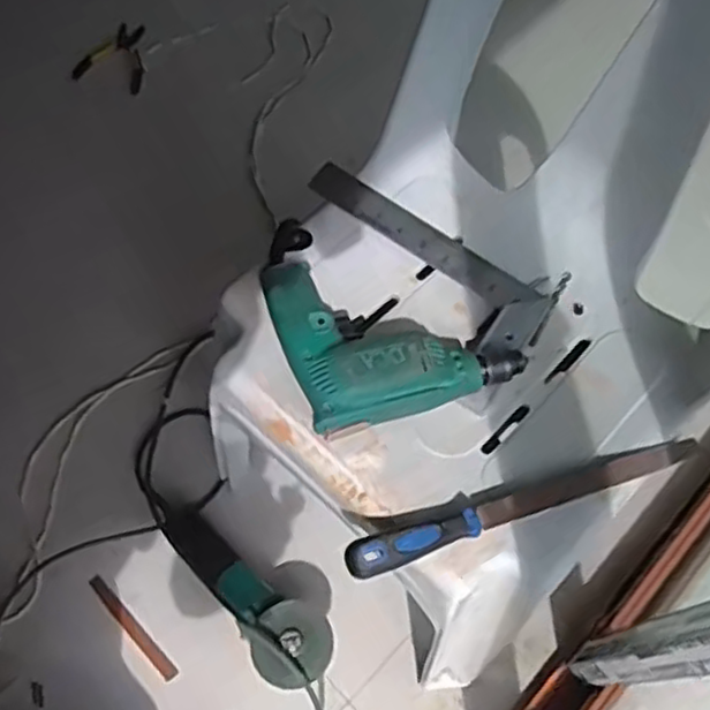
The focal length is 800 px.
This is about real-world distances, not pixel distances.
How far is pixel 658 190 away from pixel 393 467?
34.2 cm

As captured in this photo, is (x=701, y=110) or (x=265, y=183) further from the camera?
(x=265, y=183)

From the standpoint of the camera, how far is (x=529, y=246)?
2.550 feet

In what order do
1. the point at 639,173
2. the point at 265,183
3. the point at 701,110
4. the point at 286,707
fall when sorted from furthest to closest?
the point at 265,183 > the point at 286,707 > the point at 639,173 > the point at 701,110

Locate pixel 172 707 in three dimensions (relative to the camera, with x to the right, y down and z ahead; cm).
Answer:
(-23.4, 45.1, 103.3)

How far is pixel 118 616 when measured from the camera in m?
1.069

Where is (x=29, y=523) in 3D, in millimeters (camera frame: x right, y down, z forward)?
(-454, 235, 1120)

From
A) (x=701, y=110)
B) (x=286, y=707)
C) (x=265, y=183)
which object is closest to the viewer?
(x=701, y=110)

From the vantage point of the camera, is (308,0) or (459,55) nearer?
(459,55)

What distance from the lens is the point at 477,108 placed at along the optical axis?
1638 mm

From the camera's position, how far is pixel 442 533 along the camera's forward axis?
1.986 feet

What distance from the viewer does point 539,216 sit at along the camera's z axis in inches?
30.63

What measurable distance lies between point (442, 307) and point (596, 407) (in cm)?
16.9

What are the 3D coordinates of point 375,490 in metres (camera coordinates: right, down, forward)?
(0.016, 0.109, 0.642)

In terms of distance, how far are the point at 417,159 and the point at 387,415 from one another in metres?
0.267

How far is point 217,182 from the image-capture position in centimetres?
169.0

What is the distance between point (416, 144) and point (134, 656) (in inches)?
29.48

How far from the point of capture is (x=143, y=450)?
116.1 cm

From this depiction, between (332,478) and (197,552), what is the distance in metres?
0.527

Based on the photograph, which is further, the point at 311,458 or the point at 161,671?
the point at 161,671

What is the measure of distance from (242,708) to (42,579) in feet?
1.044

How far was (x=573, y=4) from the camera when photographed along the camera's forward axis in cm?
153.1

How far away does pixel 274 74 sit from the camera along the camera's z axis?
4.950ft
